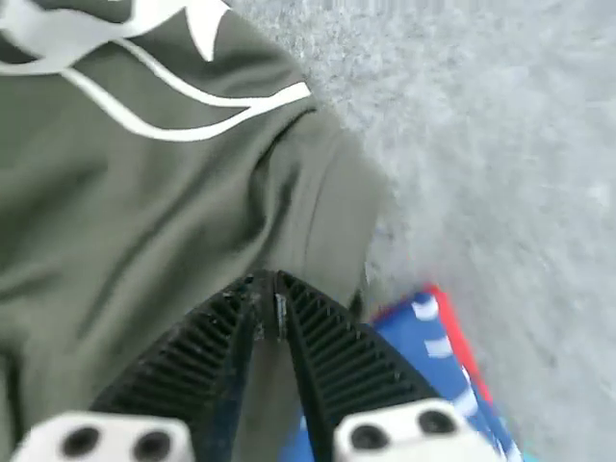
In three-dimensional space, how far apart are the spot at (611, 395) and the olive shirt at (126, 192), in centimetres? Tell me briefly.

About 28.0 cm, straight-line.

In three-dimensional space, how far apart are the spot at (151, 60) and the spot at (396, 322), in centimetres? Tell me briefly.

About 12.5 cm, straight-line.

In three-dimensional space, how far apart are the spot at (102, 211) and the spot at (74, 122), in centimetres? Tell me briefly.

About 3.0 cm, straight-line.

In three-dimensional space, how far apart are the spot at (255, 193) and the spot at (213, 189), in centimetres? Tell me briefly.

About 1.5 cm, straight-line.

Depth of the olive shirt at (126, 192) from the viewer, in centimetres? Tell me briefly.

It's roughly 14.9 cm from the lens.

